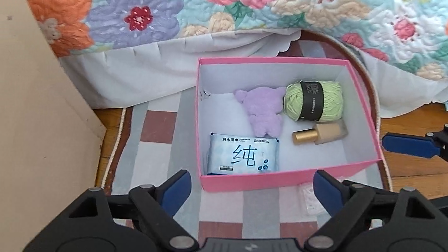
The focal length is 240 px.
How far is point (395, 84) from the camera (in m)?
0.420
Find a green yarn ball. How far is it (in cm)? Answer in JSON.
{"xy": [312, 102], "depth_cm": 41.4}
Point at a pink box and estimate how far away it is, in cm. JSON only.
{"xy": [279, 178], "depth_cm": 33.6}
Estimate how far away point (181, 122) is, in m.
0.445
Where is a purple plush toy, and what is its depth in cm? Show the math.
Pixel: (263, 113)
Opposite edges: (260, 86), (260, 137)
Size in pixels = 137 - 86 = 51 px
Actual size ≈ 9.9 cm
Distance from the camera = focal length × actual size / size in pixels = 240 × 9.9 / 51 = 46.6 cm
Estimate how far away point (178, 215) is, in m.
0.356
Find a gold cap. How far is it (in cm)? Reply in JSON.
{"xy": [304, 136], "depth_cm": 42.6}
